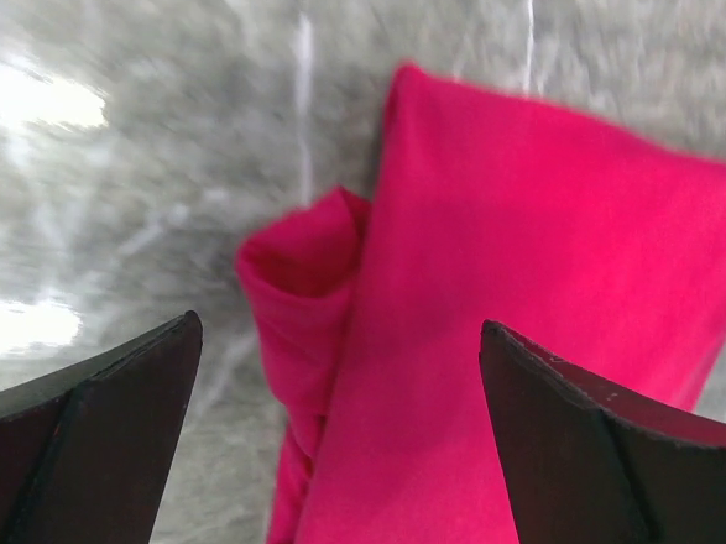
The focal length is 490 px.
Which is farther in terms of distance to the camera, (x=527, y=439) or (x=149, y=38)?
(x=149, y=38)

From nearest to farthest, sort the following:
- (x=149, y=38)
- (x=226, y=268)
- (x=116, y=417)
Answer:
(x=116, y=417), (x=149, y=38), (x=226, y=268)

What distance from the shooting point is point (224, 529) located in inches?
8.35

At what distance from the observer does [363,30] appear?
0.574ft

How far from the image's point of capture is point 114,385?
0.097 meters

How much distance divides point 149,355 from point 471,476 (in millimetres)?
150

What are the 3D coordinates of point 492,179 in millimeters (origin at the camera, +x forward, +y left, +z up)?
(183, -49, 35)

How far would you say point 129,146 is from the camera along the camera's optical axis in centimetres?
15.7

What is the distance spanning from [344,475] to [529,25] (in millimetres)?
198

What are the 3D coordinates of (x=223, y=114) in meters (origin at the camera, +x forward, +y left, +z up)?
(0.165, 0.048, 0.054)

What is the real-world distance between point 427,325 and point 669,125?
6.86 inches

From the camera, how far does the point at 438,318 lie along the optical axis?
18.5cm

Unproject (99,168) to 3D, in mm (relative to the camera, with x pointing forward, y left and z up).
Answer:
(155, 86, 34)

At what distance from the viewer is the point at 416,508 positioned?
0.202 meters

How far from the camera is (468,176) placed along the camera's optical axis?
179 millimetres

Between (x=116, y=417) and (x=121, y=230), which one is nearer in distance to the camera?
(x=116, y=417)

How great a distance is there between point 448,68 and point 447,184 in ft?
0.170

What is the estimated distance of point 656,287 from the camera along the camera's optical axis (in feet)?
0.738

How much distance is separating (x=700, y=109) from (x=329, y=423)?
0.805 feet

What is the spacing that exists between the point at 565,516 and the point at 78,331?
0.159 m

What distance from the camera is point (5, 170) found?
14.6 cm

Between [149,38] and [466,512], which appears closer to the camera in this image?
[149,38]

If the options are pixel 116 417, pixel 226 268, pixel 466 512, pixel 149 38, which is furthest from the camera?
pixel 466 512
